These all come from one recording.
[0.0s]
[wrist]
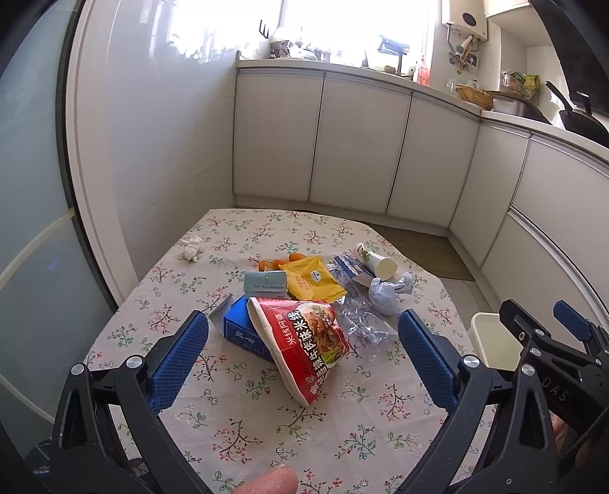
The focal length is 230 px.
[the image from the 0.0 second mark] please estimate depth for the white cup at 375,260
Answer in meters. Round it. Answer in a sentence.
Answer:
By my estimate, the white cup at 375,260 is 0.40 m from the camera.
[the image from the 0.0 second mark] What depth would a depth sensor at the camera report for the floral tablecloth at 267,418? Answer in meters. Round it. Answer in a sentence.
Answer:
The camera's distance to the floral tablecloth at 267,418 comes out to 0.22 m.
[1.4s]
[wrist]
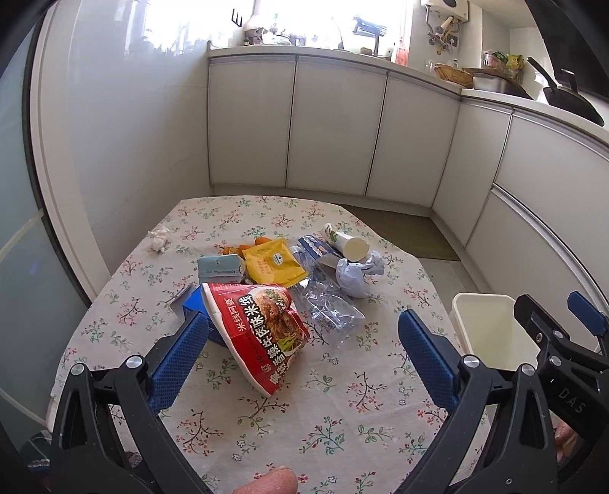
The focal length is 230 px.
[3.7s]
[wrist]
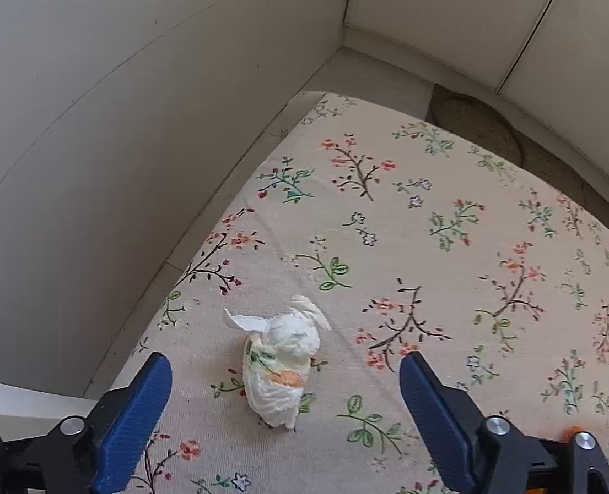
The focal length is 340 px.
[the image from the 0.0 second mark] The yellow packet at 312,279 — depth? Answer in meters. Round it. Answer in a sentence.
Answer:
The camera sees the yellow packet at 312,279 at a depth of 0.37 m.
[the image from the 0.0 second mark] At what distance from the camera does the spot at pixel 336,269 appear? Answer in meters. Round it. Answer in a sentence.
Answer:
The spot at pixel 336,269 has a depth from the camera of 0.39 m.
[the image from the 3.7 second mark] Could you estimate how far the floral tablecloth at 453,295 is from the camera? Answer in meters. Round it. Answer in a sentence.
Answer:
The floral tablecloth at 453,295 sits 0.19 m from the camera.
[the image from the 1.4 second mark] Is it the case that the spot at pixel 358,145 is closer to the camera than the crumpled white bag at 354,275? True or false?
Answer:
false
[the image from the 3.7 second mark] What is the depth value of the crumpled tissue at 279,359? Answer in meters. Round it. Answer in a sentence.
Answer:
The camera's distance to the crumpled tissue at 279,359 comes out to 0.14 m.
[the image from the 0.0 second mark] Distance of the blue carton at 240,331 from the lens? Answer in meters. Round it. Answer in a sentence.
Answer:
Seen from the camera, the blue carton at 240,331 lies at a depth of 0.28 m.
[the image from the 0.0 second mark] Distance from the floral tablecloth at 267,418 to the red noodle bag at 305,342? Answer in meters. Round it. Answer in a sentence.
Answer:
The direct distance between the red noodle bag at 305,342 and the floral tablecloth at 267,418 works out to 0.11 m.
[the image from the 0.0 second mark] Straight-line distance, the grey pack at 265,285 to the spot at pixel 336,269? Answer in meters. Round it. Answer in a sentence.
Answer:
The Euclidean distance from the grey pack at 265,285 to the spot at pixel 336,269 measures 0.16 m.
